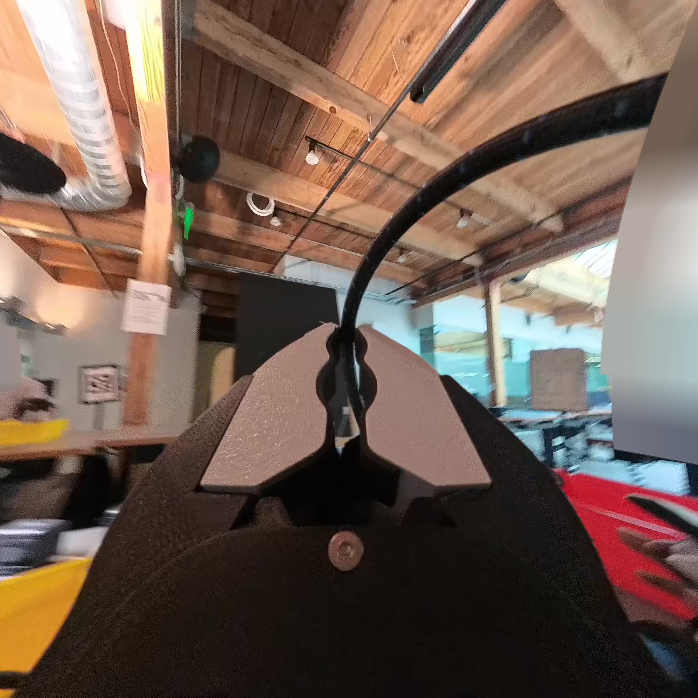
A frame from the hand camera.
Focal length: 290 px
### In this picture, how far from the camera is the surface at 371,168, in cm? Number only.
324.7

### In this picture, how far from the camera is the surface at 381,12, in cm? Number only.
192.6

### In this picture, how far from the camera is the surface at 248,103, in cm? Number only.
252.9

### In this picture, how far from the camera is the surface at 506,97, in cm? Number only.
247.9

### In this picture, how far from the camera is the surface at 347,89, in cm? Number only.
233.2

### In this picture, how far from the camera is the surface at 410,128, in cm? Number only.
265.4

